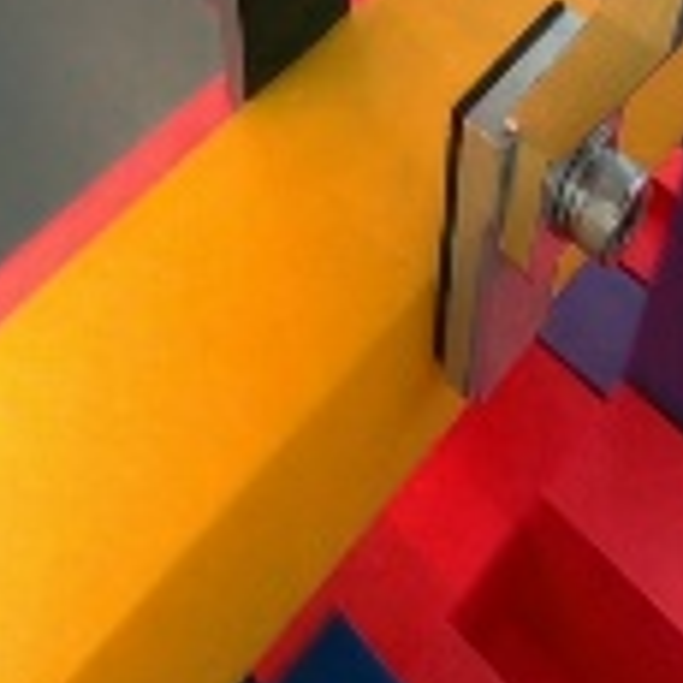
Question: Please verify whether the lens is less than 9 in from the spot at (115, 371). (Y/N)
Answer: Y

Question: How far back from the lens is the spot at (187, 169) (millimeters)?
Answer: 135 mm

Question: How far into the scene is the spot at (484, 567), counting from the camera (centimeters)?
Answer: 21.9 cm

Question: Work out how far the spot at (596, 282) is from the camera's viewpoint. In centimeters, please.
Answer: 25.9 cm

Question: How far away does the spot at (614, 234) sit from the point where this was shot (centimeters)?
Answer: 10.5 cm

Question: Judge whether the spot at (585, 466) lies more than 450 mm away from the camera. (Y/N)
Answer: N

